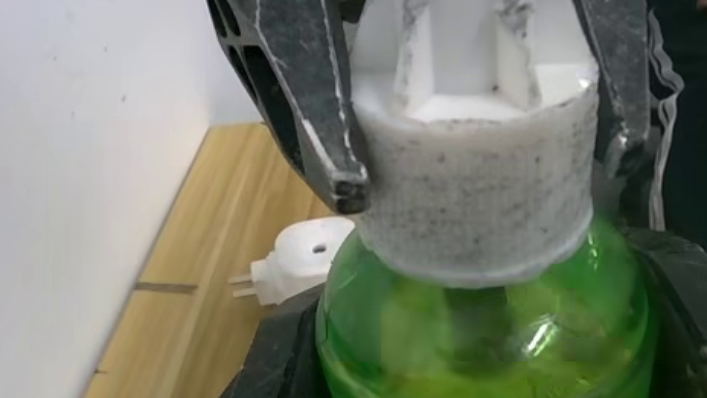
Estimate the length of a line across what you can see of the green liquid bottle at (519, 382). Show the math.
True span ≈ 3.8 cm
Endpoints: (332, 393), (649, 375)
Span in pixels = sqrt((649 - 332)^2 + (393 - 375)^2) = 318 px
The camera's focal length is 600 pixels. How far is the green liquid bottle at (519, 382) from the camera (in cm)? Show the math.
Distance = focal length * true span / span in pixels = 600 * 3.8 / 318 = 7.2 cm
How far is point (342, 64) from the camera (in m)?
0.062
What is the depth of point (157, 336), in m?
0.380
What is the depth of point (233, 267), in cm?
43.8
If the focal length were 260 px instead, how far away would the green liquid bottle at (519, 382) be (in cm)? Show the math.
Distance = focal length * true span / span in pixels = 260 * 3.8 / 318 = 3.1 cm
